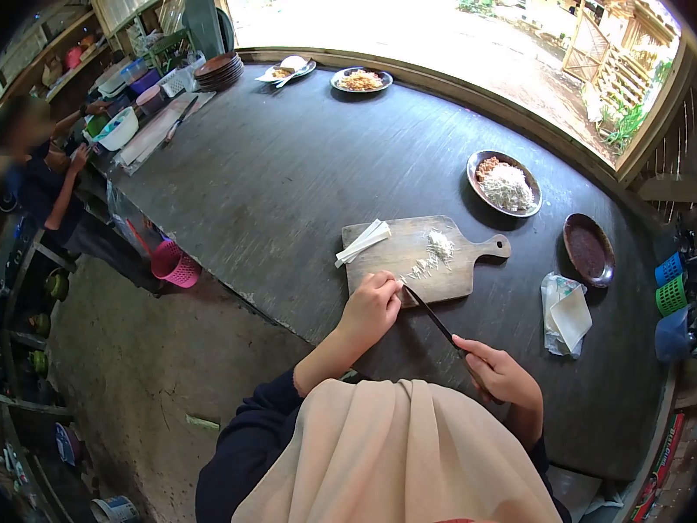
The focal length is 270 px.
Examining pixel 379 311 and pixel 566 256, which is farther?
pixel 566 256

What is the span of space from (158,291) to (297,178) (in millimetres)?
1531

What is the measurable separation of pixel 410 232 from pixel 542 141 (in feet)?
1.939

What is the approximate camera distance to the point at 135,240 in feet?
3.718

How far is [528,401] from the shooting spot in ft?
0.869

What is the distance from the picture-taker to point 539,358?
0.373 m

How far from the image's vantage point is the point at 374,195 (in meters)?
0.523

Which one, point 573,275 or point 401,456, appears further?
point 573,275

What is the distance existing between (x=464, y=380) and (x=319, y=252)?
0.337 m

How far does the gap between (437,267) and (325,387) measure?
277 mm

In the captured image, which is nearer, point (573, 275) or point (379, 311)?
point (379, 311)

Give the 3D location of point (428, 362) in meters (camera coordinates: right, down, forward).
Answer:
(0.129, 0.161, 0.392)

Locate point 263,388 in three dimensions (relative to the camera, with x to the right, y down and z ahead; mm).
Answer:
(-132, 195, 364)

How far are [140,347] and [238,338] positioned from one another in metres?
0.785

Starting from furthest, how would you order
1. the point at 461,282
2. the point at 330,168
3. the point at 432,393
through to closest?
the point at 330,168, the point at 461,282, the point at 432,393

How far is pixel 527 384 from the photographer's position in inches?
10.91

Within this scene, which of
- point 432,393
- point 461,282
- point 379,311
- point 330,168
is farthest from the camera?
point 330,168

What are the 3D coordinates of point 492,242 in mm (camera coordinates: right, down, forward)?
(273, -38, 455)

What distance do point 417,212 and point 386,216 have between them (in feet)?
0.207

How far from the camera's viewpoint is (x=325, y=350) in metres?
0.363

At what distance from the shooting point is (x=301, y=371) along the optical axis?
0.361 m

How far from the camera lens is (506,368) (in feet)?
0.965

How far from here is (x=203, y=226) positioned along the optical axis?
52.7 centimetres
